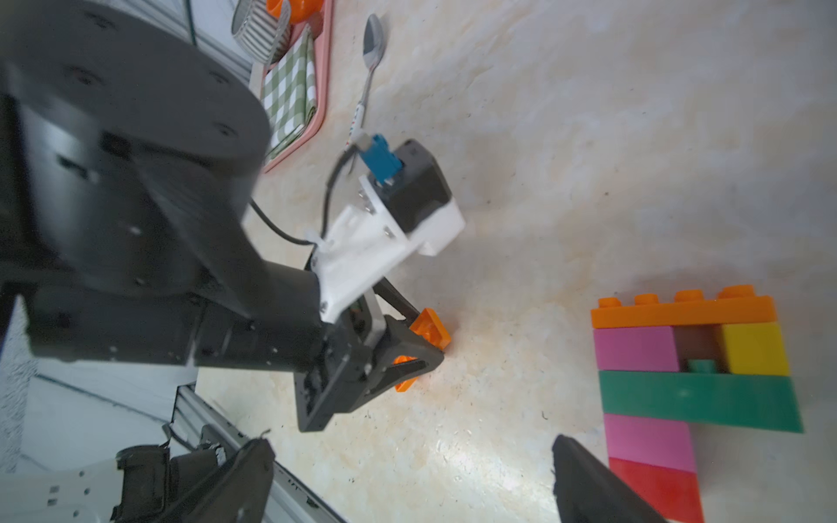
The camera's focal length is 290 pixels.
[INFO] approach-axis distance from fingertips to the yellow brick near (751, 342) (centimeters): 3.2
[INFO] camera-to-metal spoon near (373, 35) distance (centimeters): 35.0
[INFO] the metal spoon near (373, 35) left-right relation to gripper: left
[INFO] pre-approach gripper alignment for the orange oblong plastic brick near (736, 307) (centimeters; positive means right and up): +13.3, +2.4
[INFO] planar fingertip move to the yellow brick near (751, 342) (centimeters; count right and up as positive): +13.4, +1.5
